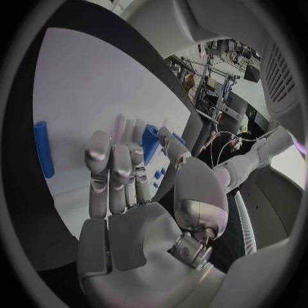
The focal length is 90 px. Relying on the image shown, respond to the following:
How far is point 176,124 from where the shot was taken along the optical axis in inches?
9.88

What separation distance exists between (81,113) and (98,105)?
2.2cm

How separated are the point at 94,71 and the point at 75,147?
0.255 feet

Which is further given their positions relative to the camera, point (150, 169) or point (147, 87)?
point (150, 169)

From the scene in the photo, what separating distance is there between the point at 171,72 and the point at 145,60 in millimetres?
72

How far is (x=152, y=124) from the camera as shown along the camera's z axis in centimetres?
17.3

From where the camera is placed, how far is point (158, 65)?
0.389ft

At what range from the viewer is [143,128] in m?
0.161

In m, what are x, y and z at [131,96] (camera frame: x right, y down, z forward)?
(-0.033, -0.067, 0.112)

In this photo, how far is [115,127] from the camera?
0.383ft

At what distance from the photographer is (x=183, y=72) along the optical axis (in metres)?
1.083

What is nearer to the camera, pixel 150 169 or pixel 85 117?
pixel 85 117

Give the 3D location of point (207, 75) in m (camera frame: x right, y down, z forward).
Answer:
(0.776, -0.905, 0.917)

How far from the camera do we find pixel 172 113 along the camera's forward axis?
20.9 centimetres

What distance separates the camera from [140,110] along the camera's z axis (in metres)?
0.137

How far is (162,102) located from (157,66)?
6.0 centimetres

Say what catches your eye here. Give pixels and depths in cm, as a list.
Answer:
- blue block (150, 141): 14.9 cm

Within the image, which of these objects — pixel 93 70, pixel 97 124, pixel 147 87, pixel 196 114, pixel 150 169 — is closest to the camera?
pixel 93 70
